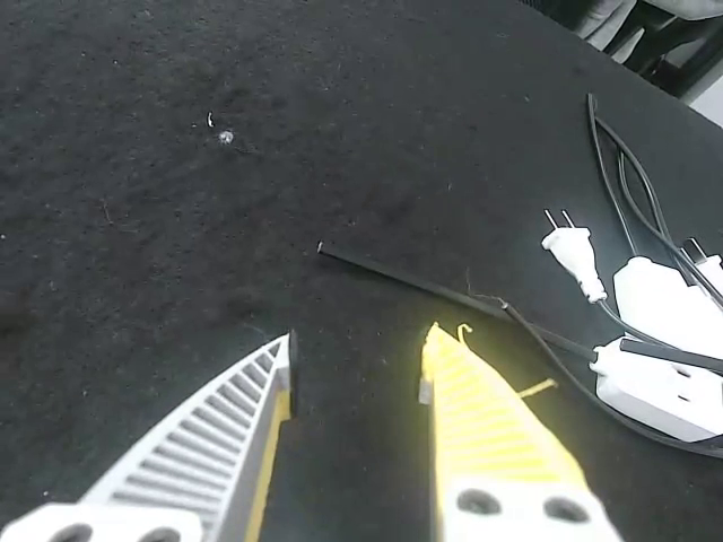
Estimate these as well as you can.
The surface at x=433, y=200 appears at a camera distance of 25.1cm.
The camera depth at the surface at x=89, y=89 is 22.3cm.
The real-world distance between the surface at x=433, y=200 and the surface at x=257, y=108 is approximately 9.5cm.
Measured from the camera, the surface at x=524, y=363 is 22.2cm away.
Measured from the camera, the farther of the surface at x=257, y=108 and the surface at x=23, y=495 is the surface at x=257, y=108.
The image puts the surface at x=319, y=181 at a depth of 23.5cm.
